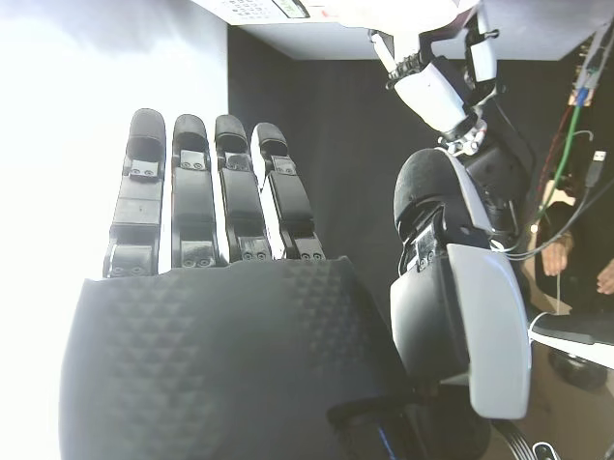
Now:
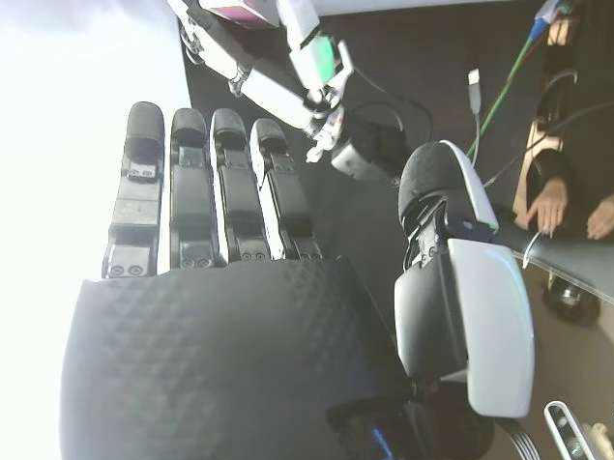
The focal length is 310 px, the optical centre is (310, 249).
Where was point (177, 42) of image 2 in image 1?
[225, 70]
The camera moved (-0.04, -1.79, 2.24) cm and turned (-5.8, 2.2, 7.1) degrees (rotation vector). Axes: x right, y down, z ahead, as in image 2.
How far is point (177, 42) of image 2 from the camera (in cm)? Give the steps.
Same point in image 1: (225, 70)
Lens distortion: too large to triangulate
Depth by eye ≈ 53.3 cm
